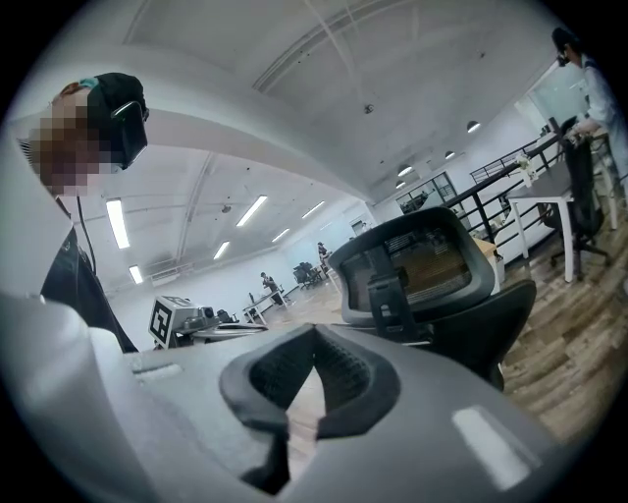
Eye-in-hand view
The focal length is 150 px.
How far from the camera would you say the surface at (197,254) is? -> 479 cm
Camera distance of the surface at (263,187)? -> 392 cm
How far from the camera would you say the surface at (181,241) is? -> 325 cm
